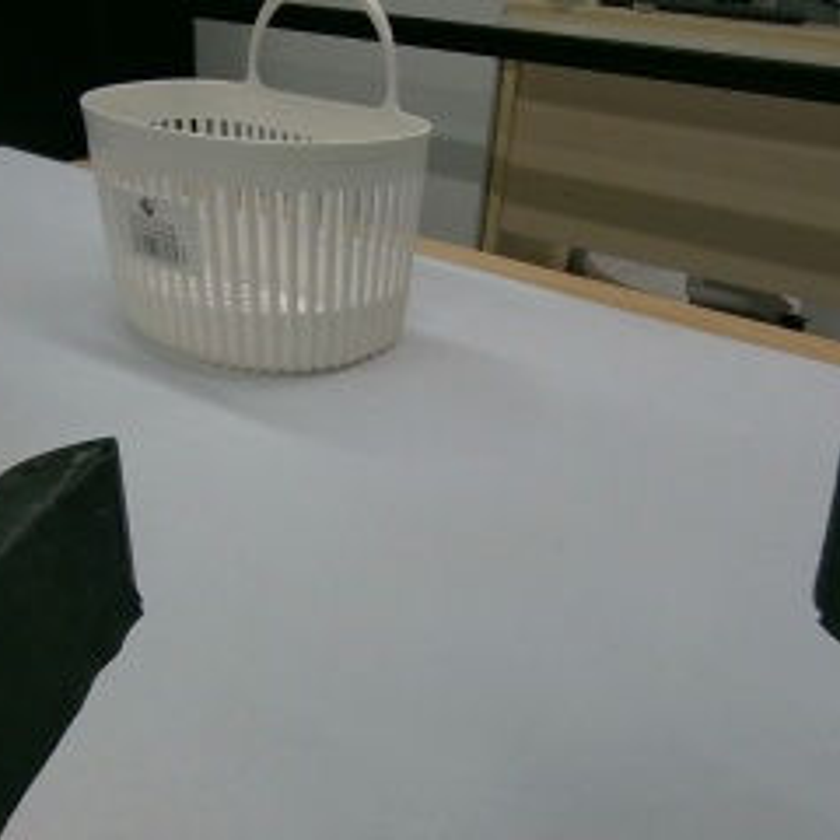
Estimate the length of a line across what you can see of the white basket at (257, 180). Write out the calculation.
True span ≈ 13.9 cm
Edge pixels: (106, 220), (426, 160)
Apparent span = √((426 - 106)² + (220 - 160)²) = 326 px
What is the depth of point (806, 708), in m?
0.199
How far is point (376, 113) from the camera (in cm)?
35.4
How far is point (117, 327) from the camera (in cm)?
36.6
